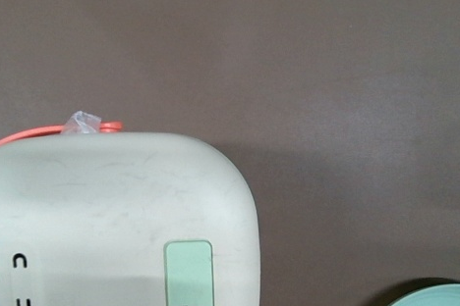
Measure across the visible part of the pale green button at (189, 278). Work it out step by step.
True span ≈ 2.6 cm
Endpoints: (166, 279), (213, 278)
Span in the image = √((213 - 166)² + (279 - 278)²) = 47 px
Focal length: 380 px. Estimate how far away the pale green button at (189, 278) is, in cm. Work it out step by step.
Depth = focal length · true span / span in the image = 380 · 2.6 / 47 = 21.0 cm
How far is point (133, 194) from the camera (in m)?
0.20
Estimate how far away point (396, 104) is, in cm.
37.1
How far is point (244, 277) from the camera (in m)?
0.22
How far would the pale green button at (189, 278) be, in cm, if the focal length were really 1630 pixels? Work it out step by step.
Depth = focal length · true span / span in the image = 1630 · 2.6 / 47 = 90.2 cm
